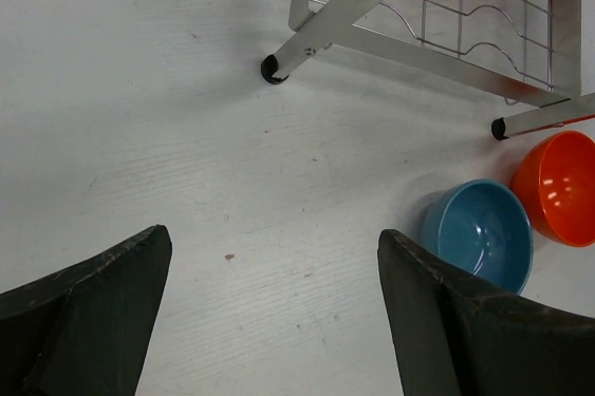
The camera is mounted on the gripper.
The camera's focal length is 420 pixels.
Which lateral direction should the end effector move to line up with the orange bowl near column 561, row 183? Right.
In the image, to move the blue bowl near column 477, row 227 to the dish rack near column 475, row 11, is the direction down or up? Up.
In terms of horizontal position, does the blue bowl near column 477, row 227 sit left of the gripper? No.
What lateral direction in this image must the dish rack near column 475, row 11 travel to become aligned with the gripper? Left.
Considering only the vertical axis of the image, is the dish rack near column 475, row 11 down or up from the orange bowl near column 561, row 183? Up.
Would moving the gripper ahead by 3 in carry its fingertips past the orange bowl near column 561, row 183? No.
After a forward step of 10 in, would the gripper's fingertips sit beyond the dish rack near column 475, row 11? No.
